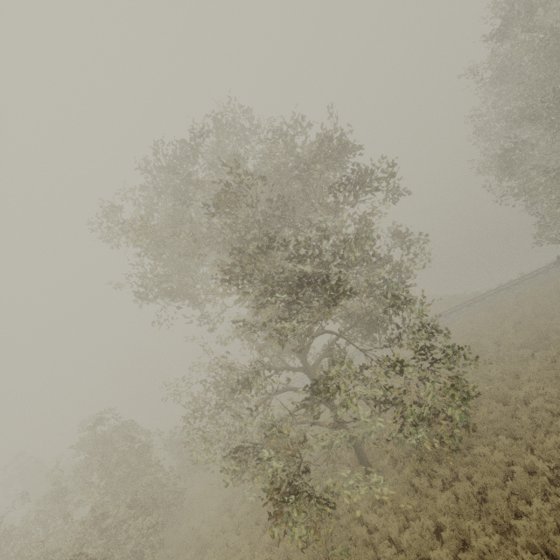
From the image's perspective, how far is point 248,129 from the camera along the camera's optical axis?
1138 cm

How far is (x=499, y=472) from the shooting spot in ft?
31.2

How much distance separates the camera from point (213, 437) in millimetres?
11523

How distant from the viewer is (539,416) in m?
10.6

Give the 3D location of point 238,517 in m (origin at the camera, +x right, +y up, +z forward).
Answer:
(-2.03, -11.61, 13.69)

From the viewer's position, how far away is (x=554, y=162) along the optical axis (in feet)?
49.5

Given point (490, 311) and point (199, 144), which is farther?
point (490, 311)

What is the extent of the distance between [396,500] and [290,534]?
5.42m

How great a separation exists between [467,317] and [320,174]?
24.6 m

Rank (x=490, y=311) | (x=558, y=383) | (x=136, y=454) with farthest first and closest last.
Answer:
1. (x=490, y=311)
2. (x=136, y=454)
3. (x=558, y=383)

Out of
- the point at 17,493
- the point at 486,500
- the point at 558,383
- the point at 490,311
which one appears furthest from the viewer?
the point at 17,493

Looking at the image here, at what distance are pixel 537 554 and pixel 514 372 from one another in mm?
10185

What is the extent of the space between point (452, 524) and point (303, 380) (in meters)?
23.9

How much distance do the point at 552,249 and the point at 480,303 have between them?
2417cm

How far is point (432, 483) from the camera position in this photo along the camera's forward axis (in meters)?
10.4

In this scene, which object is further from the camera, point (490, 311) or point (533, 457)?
point (490, 311)

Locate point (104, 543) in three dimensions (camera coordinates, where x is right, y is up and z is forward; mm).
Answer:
(-7269, -10931, 11602)

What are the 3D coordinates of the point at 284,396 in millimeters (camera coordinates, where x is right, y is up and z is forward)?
(511, -12405, 29734)

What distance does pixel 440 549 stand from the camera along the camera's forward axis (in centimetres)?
812

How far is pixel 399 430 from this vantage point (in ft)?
31.4

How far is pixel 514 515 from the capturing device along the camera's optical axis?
8125 mm

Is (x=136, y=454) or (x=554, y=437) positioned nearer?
(x=554, y=437)
